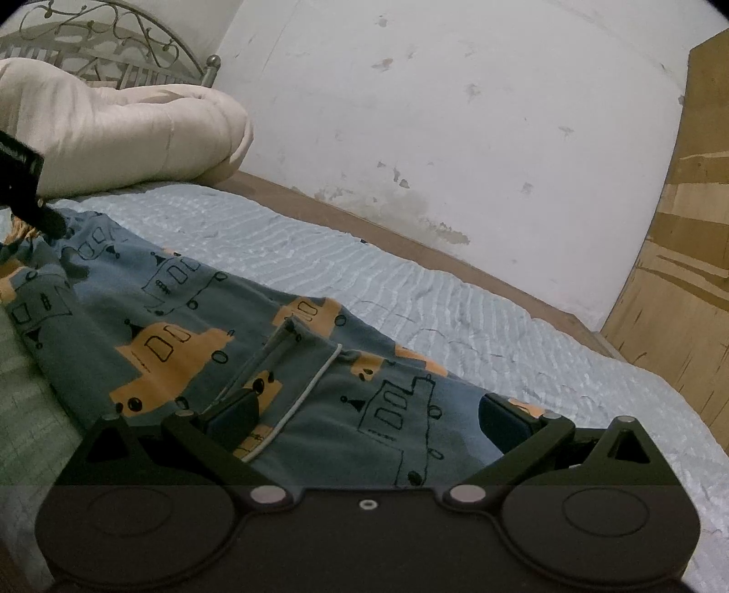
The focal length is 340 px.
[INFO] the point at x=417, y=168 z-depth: 131.2 cm.
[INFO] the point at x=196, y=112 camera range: 57.8 cm.
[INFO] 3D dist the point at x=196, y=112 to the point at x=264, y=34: 121.1 cm.
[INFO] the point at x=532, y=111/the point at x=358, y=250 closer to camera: The point at x=358, y=250.
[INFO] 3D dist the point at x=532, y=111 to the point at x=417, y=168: 57.1 cm.
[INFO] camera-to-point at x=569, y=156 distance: 112.9 cm.
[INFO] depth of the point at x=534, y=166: 118.5 cm.
